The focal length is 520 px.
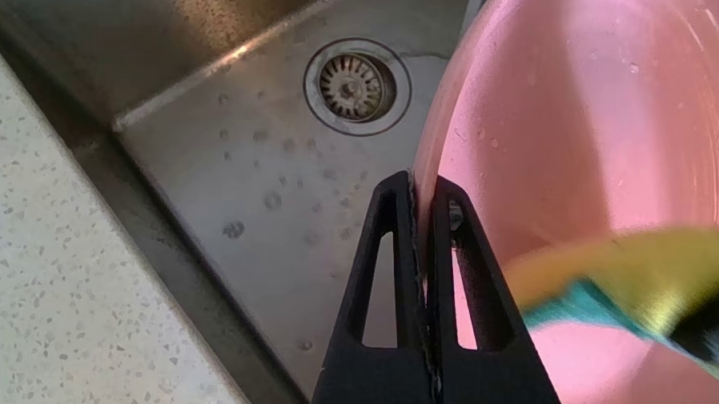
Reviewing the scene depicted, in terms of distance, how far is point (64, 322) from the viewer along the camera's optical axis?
26.9 cm

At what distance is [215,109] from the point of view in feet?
1.810

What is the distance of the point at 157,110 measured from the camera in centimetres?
54.4

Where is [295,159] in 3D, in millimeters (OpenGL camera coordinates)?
(-65, 44, -545)

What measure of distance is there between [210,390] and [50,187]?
142 mm

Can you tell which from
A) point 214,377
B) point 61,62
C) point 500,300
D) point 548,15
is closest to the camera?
point 500,300

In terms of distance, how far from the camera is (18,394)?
10.10 inches

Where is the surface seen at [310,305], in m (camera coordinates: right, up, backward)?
(-0.046, -0.099, -0.502)

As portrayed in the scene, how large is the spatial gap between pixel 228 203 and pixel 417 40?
28.4cm

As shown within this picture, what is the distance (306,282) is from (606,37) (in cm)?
38.3

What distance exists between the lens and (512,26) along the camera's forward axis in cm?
15.0

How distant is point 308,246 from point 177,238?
12.6 centimetres

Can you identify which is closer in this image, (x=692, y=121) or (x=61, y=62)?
(x=692, y=121)

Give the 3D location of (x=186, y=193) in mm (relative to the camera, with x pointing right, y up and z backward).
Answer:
(-170, 9, -521)

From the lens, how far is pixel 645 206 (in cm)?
19.8

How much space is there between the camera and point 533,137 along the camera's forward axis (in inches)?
6.54

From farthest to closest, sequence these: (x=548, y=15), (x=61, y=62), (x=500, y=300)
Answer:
(x=61, y=62)
(x=548, y=15)
(x=500, y=300)

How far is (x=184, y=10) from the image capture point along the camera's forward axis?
479 millimetres

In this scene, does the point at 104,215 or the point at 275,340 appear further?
the point at 275,340

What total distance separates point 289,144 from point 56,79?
0.215 metres

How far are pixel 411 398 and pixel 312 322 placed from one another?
43.3cm

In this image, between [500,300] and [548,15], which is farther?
[548,15]

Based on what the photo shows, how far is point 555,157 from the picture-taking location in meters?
0.173
